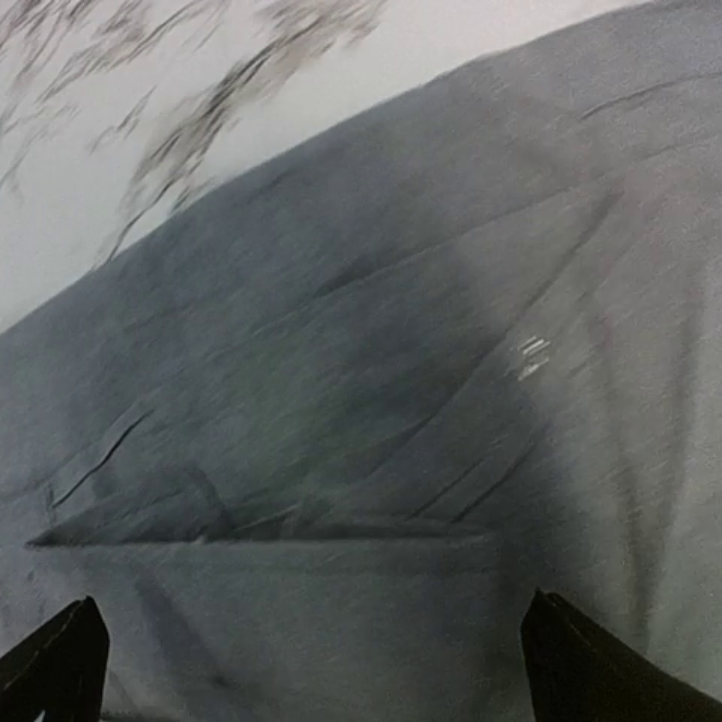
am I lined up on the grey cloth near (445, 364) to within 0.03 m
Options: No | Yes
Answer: No
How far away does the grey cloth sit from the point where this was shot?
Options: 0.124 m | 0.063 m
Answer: 0.124 m
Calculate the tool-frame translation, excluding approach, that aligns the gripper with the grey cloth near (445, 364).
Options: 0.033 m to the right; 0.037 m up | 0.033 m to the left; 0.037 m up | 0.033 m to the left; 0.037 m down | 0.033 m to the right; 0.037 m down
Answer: 0.033 m to the right; 0.037 m up
